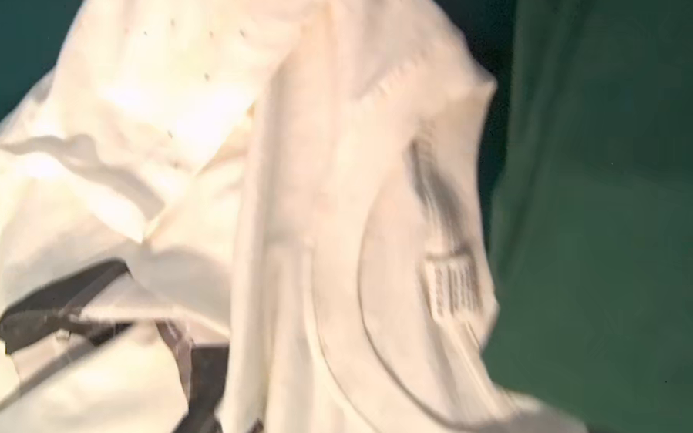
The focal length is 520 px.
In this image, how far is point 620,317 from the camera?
0.18 meters

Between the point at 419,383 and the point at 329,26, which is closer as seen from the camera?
the point at 329,26

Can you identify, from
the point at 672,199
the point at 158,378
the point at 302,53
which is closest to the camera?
the point at 672,199

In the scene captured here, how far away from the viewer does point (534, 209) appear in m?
0.19

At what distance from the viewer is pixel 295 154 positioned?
23.6 centimetres

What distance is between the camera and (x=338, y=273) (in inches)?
9.84

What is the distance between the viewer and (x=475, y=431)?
263 mm

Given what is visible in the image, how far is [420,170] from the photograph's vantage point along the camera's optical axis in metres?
0.24

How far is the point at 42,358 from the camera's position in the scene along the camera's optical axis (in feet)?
0.84

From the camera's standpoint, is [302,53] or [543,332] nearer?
[543,332]

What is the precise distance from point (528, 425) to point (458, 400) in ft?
0.11

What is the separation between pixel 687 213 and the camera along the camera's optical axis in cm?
17.1

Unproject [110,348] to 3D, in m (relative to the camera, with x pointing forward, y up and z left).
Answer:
(0.256, -0.065, 0.124)

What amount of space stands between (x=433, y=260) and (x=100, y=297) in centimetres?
16.0

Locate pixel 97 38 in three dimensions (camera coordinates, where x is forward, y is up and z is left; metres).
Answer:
(0.227, 0.079, 0.118)

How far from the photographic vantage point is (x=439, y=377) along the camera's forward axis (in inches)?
10.23

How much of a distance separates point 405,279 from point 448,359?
4.2 cm

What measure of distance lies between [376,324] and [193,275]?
0.09 metres

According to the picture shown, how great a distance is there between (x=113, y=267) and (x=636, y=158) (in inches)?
8.51

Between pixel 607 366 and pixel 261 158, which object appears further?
pixel 261 158

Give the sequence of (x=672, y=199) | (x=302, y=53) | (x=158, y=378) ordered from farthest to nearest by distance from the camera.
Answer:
1. (x=158, y=378)
2. (x=302, y=53)
3. (x=672, y=199)

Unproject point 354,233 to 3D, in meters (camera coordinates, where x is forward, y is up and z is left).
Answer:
(0.245, -0.007, -0.002)

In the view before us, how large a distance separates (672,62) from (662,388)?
9.3cm
